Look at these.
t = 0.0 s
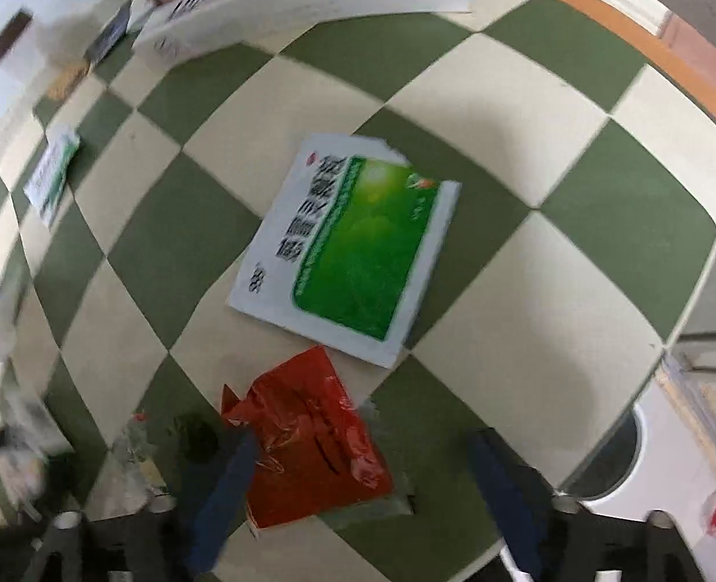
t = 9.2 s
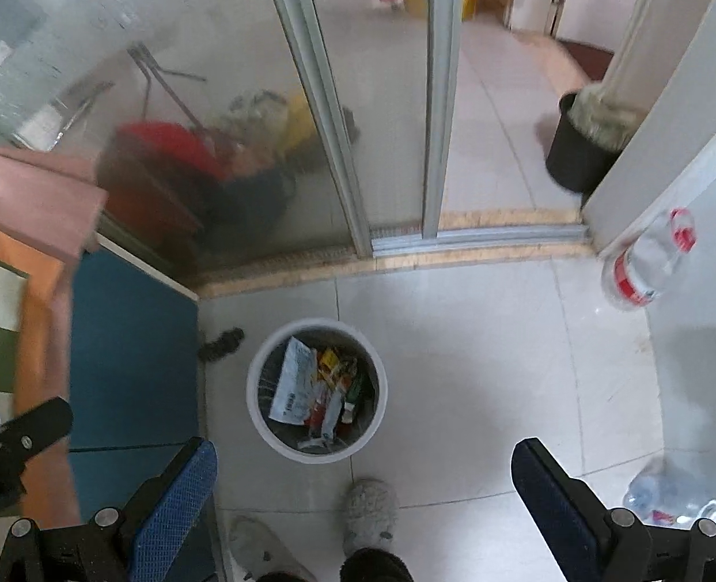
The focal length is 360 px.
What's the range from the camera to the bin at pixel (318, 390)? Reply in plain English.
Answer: Close to 69.3 centimeters.
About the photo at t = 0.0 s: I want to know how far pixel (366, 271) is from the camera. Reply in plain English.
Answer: It's roughly 13.1 centimeters from the lens.
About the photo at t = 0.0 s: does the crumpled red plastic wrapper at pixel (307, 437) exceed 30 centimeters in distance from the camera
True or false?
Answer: False.
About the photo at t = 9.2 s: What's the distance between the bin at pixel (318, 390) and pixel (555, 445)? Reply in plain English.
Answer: About 60.0 centimeters, straight-line.
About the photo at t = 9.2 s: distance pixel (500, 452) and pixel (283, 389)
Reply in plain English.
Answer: Just about 53.7 centimeters.
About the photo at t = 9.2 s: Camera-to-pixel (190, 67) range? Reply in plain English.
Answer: It's 36.7 centimeters away.
